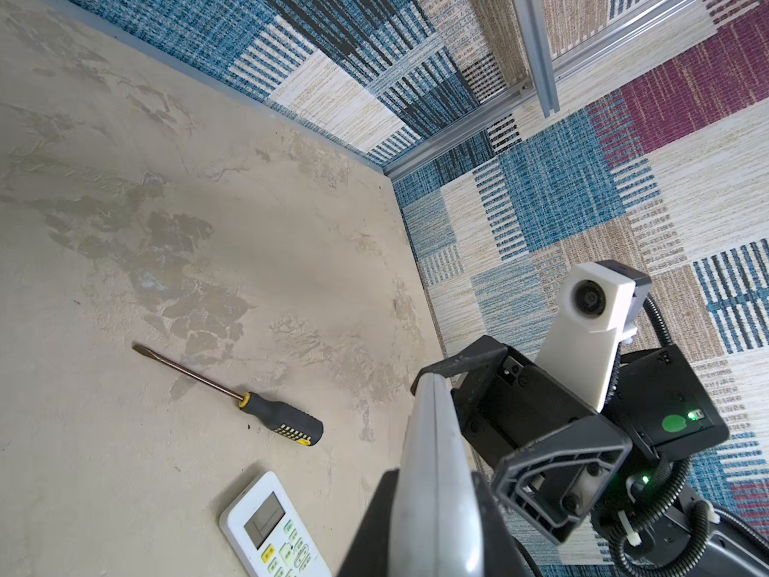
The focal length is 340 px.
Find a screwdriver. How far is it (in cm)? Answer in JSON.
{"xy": [280, 416], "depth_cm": 34.8}
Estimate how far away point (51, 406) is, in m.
0.228
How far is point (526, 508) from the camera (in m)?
0.175
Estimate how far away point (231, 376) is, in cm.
34.1
